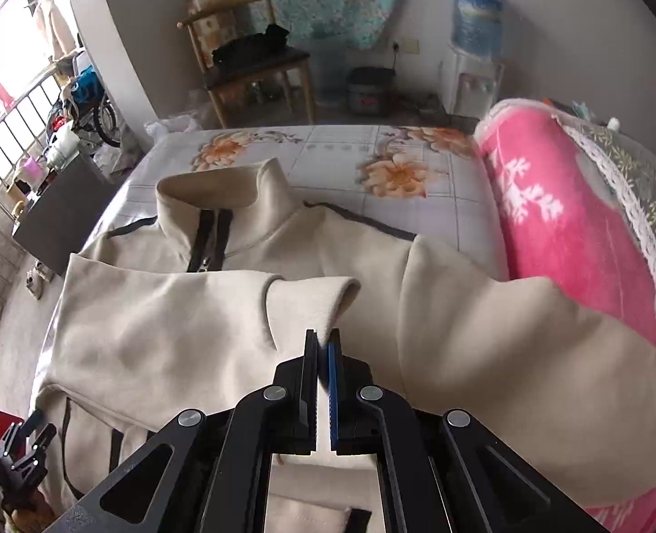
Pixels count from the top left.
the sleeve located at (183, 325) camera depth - 0.202 m.
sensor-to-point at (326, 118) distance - 1.257 m.
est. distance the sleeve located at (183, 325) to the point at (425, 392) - 0.191 m.
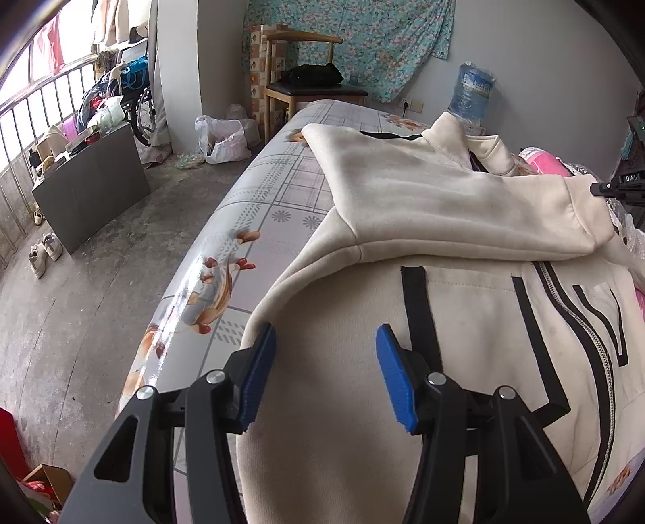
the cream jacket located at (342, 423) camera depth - 0.099 m.
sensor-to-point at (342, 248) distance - 0.145 m.
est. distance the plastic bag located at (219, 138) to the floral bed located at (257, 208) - 1.244 m.
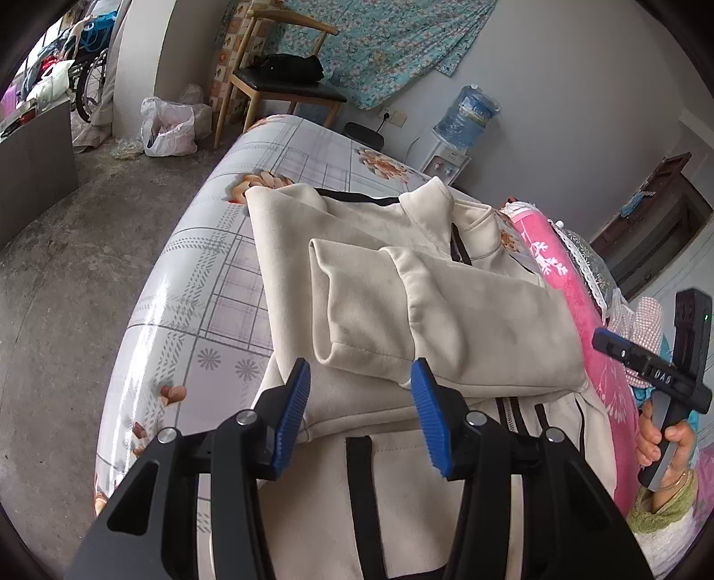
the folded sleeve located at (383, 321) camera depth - 0.184 m.
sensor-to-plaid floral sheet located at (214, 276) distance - 0.182 m.
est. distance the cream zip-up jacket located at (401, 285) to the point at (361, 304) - 0.044 m.
